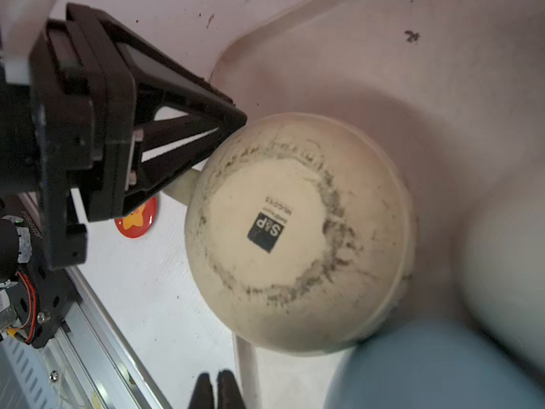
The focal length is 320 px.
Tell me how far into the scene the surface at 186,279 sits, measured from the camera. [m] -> 0.230 m.
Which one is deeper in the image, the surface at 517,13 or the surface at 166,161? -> The surface at 517,13.
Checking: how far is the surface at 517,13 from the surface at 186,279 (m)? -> 0.233 m.
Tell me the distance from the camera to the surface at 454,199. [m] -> 0.181 m.
